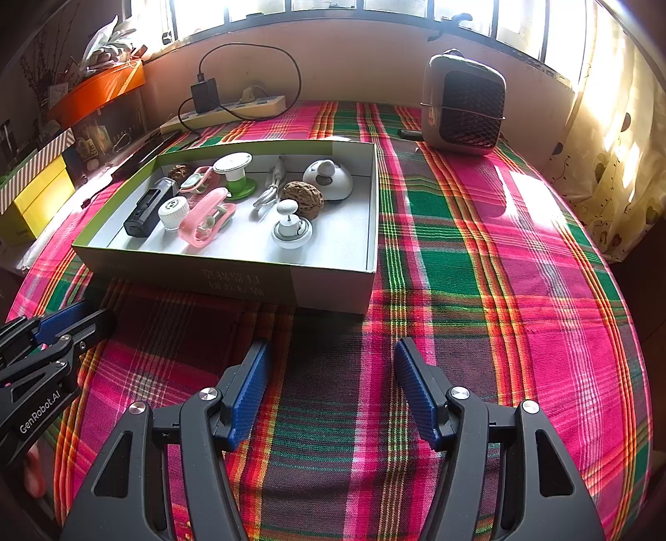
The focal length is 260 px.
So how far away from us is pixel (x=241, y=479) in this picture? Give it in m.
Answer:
It's about 0.083 m away.
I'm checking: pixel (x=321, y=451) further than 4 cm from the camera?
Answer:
yes
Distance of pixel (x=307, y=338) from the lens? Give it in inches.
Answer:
Roughly 5.1 in.
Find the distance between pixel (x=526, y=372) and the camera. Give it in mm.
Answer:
It's about 110 mm away.
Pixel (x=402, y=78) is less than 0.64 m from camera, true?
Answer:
yes
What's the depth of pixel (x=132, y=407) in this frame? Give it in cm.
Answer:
Its depth is about 5.9 cm.
